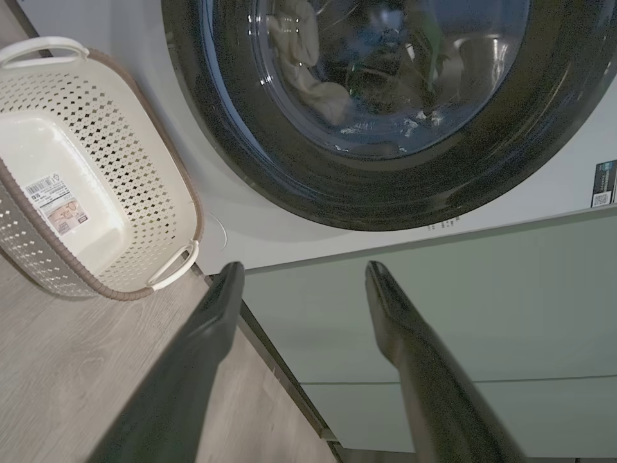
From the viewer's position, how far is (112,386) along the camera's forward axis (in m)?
0.47

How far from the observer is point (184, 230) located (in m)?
0.50

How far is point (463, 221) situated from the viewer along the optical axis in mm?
453

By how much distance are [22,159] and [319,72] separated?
1.417 feet

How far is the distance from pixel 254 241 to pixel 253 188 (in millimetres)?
141

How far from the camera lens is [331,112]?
47.7 cm

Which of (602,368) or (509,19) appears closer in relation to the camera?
(509,19)

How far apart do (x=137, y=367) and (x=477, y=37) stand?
0.66 metres

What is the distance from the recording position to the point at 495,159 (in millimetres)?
365

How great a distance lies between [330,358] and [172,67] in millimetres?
675

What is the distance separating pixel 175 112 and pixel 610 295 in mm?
717

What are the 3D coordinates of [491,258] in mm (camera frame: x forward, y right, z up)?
(483, 281, -43)

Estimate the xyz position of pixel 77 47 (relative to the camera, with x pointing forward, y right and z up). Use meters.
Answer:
(0.339, -0.264, 0.210)

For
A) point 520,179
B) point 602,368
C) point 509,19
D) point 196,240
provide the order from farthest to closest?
point 602,368 > point 196,240 > point 520,179 > point 509,19

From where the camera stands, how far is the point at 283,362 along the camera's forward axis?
2.873ft

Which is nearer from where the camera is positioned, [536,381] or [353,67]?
[353,67]

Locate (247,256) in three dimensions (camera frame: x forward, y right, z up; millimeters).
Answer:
(600, -117, -48)

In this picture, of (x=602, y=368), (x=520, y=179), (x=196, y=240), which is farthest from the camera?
(x=602, y=368)

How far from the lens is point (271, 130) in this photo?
41.1 centimetres

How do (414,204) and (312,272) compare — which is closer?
(414,204)

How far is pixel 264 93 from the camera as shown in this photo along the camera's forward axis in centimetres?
39.6

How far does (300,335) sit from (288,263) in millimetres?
224

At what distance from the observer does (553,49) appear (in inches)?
11.74
